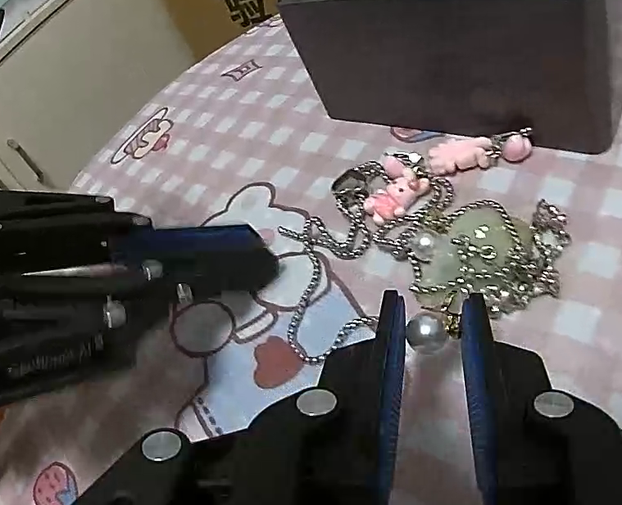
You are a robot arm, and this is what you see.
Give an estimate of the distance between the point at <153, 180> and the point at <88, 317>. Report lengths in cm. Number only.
16.5
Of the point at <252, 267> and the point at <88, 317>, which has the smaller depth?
point at <88, 317>
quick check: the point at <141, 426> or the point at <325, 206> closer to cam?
point at <141, 426>
